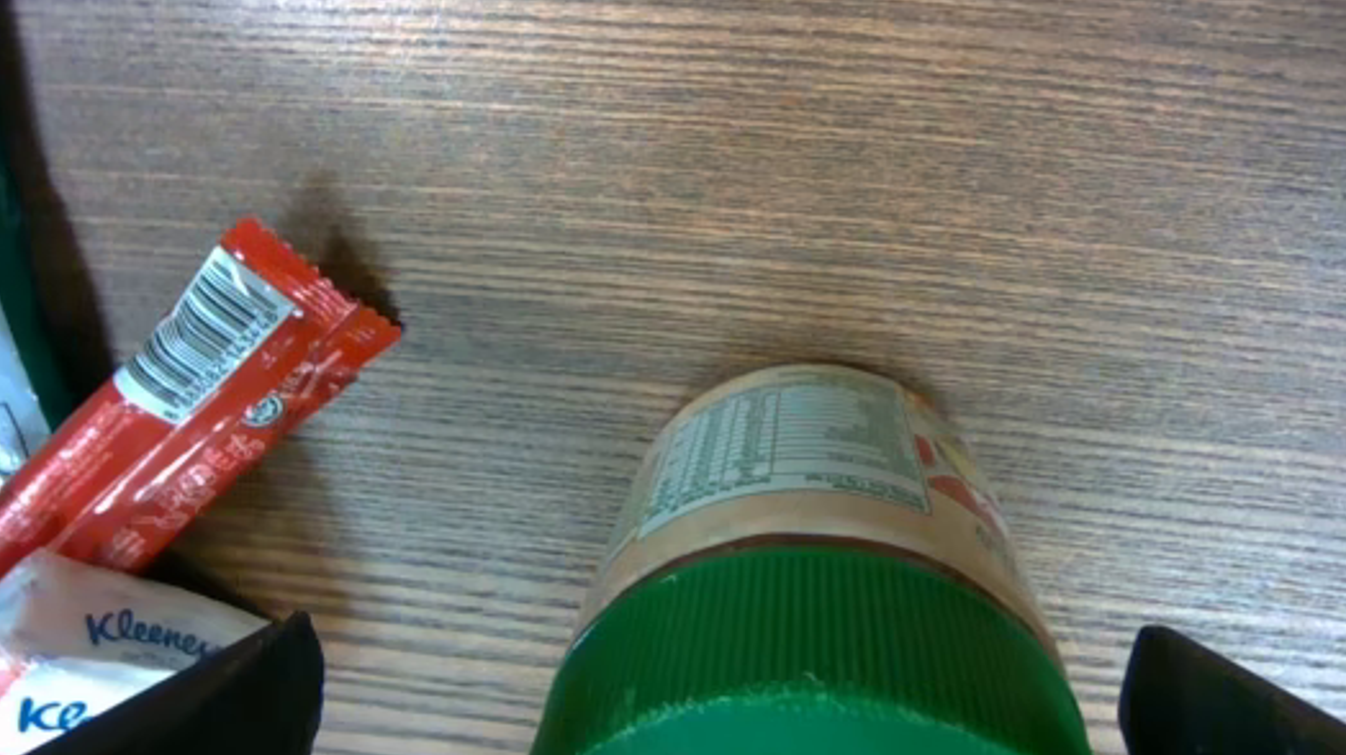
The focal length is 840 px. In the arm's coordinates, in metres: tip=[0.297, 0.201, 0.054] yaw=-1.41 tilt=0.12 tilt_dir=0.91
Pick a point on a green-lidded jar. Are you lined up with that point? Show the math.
Green-lidded jar: pixel (812, 679)
Where the gripper would land: (719, 666)
Gap right in the picture ≈ 0.010 m
Gap up in the picture ≈ 0.012 m
Picture right, in the arm's axes = (cos(yaw), sin(yaw)) = (cos(-1.41), sin(-1.41)) = (0.160, -0.987)
Picture up, in the arm's axes = (-sin(yaw), cos(yaw)) = (0.987, 0.160)
Move = gap right * picture right + gap up * picture up = 0.010 * (0.160, -0.987) + 0.012 * (0.987, 0.160) = (0.013, -0.008) m
Goal = tip + move = (0.297, 0.201) + (0.013, -0.008) = (0.310, 0.193) m
Distance to move = sqrt(0.013^2 + (-0.008)^2) = 0.015 m
Lined up (within 0.02 m)? 0.015 < 0.02, so yes
